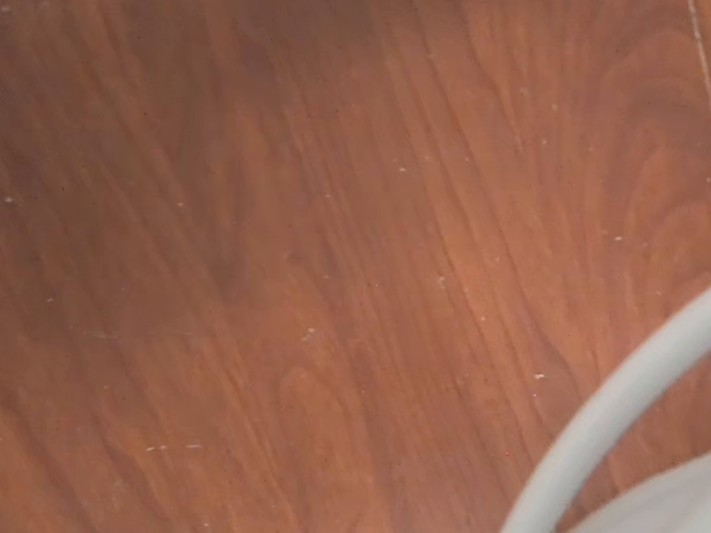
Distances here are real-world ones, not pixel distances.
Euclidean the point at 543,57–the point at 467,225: 5.4 centimeters
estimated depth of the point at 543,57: 19.8 centimeters
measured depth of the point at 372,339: 19.8 centimeters
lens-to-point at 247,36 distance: 20.9 centimeters
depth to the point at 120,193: 21.0 centimeters
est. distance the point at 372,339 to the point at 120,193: 8.5 centimeters
